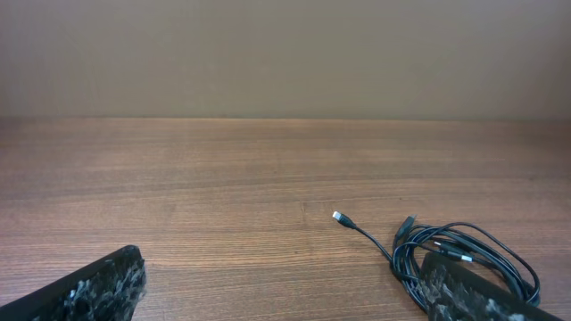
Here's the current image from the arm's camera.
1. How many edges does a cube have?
12
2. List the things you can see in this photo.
table, wall, cable, gripper fingers
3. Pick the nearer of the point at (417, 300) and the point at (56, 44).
the point at (417, 300)
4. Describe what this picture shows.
A dark cable lies bundled on a brown wooden surface in front of a plain wall, with two dark gripper fingers at the bottom corners.
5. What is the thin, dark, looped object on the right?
a coiled cable
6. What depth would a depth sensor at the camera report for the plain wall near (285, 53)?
56.2 cm
